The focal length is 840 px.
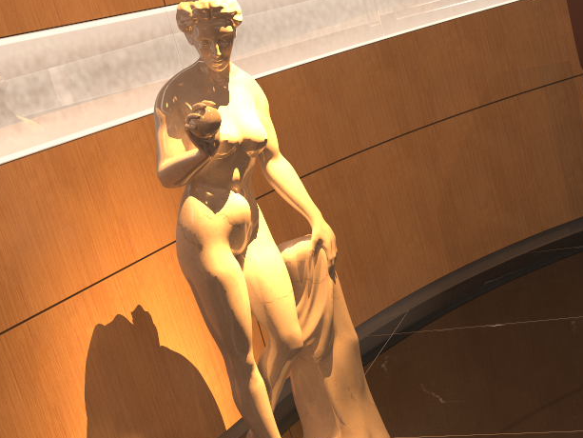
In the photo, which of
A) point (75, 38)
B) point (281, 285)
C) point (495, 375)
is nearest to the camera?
point (281, 285)

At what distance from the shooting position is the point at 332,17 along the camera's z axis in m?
4.20

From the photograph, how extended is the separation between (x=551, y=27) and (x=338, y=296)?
2.56 metres

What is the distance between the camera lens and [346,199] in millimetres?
4271

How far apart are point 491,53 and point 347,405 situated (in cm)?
243

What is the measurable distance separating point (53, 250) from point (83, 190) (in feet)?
0.82

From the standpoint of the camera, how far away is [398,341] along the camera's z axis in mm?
4250

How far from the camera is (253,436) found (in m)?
3.15

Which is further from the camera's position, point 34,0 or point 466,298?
point 466,298

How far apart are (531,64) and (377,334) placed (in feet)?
5.89

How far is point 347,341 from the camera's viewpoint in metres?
3.09

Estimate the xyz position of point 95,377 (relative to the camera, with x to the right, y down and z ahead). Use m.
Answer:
(-0.70, 0.56, 3.09)

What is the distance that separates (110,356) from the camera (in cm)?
315

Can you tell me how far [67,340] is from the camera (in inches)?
118

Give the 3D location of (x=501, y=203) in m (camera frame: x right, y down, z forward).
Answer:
(1.21, -0.09, 4.82)

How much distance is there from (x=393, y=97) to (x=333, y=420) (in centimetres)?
194

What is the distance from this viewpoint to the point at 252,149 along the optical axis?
9.20 ft

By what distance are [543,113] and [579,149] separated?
326 millimetres

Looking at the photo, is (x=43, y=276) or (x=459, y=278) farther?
(x=459, y=278)

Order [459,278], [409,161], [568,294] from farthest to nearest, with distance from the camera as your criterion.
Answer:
[459,278] > [409,161] > [568,294]

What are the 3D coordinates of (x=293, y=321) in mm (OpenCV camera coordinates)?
(8, 351, 2938)

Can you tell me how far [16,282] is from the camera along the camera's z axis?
2864mm

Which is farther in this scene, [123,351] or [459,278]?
[459,278]
